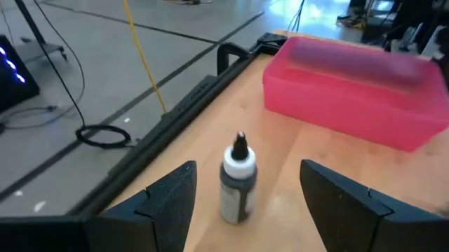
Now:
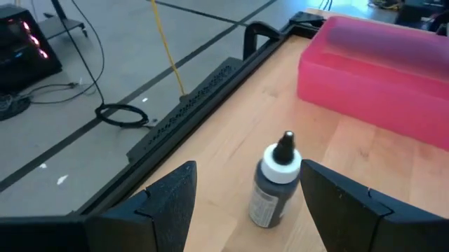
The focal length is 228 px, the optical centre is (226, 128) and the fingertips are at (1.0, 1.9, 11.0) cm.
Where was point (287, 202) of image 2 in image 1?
[249, 196]
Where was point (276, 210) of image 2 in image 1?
[241, 205]
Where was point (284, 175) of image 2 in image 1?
[242, 170]
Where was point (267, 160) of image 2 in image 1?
[227, 159]
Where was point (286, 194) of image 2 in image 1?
[246, 188]
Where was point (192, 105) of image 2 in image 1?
[171, 120]
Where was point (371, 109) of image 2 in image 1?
[327, 115]
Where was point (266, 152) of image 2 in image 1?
[226, 152]
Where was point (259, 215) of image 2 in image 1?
[228, 211]
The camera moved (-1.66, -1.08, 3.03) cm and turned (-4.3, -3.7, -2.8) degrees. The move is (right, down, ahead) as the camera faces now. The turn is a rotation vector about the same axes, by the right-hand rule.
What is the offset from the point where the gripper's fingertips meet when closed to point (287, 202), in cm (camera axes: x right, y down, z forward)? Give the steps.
Same point in image 1: (249, 196)
Lens distortion: small
Corrected for the turn = (249, 196) rotated by (4.3, 3.7, 2.8) degrees = (260, 180)
Parallax in x = 260 - 287 = -27 px
Pixels from centre = 260 - 226 = 34 px
Depth = (focal length · move right - pixels from centre · move ahead) / parallax = (228 · (-1.66) - 34 · 3.03) / (-27) = (-378.48 - 103.02) / (-27) = -481.5 / (-27) = 17.8 cm
Right of the camera = (x - centre x) · depth / focal length = (287 - 226) · 17.8 / 228 = 4.8 cm
Down from the camera = (y - centre y) · depth / focal length = (202 - 128) · 17.8 / 228 = 5.8 cm
From the fingertips = (right, down, depth) - fingertips = (4.8, 5.8, 17.8) - (1.0, 1.9, 11.0) = (3.8, 3.9, 6.8) cm
If I closed now, would that point be between the fingertips? no
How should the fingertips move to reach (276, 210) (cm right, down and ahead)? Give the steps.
Same point in image 1: (241, 205)
Lens distortion: small
Corrected for the turn = (241, 205) rotated by (4.3, 3.7, 2.8) degrees = (252, 188)
Parallax in x = 252 - 276 = -24 px
Pixels from centre = 252 - 226 = 26 px
Depth = (focal length · move right - pixels from centre · move ahead) / parallax = (228 · (-1.66) - 26 · 3.03) / (-24) = (-378.48 - 78.78) / (-24) = -457.26 / (-24) = 19.1 cm
Right of the camera = (x - centre x) · depth / focal length = (276 - 226) · 19.1 / 228 = 4.2 cm
Down from the camera = (y - centre y) · depth / focal length = (210 - 128) · 19.1 / 228 = 6.9 cm
From the fingertips = (right, down, depth) - fingertips = (4.2, 6.9, 19.1) - (1.0, 1.9, 11.0) = (3.2, 5.0, 8.1) cm
If I closed now, would that point be between the fingertips? no
